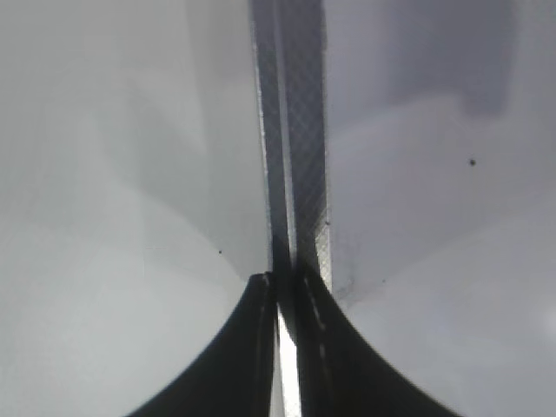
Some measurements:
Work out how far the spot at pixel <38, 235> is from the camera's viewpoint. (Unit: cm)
12.4 centimeters.

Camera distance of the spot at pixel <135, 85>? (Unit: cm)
10.9 centimeters.

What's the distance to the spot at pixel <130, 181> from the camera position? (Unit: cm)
11.9 centimeters.

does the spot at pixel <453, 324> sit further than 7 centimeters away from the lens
Yes.

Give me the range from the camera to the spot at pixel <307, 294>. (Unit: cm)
10.2 centimeters.

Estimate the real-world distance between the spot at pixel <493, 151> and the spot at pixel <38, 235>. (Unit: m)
0.130 meters.

